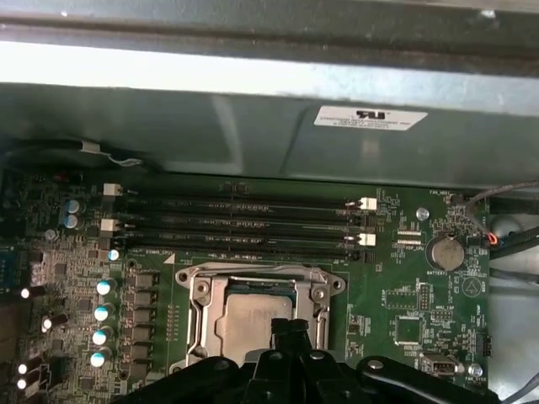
Edge to edge, the round coin battery spans 2.3 cm.
The cpu cover sits 19.7 cm from the camera.
Measured from the camera, the round coin battery is 20.2 cm away.
